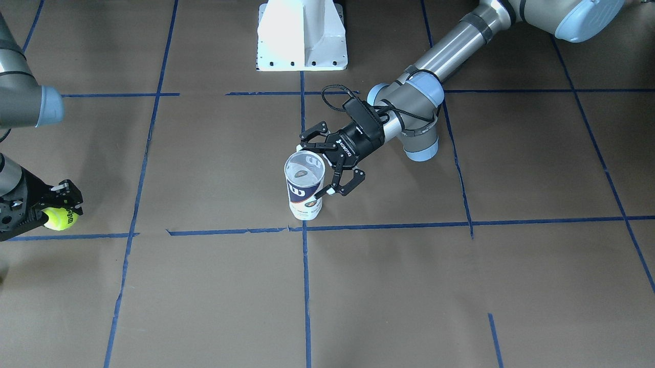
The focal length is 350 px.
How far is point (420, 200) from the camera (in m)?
0.882
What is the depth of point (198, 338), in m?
0.730
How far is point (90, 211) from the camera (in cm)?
82.7
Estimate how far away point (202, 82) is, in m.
0.998
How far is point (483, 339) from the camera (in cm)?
74.7
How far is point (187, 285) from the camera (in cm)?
77.4
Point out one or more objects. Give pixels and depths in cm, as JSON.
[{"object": "white pedestal column base", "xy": [293, 35], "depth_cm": 99.8}]
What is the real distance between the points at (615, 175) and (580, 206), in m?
0.157
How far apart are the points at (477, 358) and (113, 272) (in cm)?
80.0
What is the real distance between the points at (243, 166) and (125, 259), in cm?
33.7
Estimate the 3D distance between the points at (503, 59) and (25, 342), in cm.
139.7
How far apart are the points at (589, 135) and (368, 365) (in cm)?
86.2
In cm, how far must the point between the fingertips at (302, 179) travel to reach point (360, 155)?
12.1
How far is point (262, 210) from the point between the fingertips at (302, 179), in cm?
20.6
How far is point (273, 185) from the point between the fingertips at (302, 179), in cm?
20.8
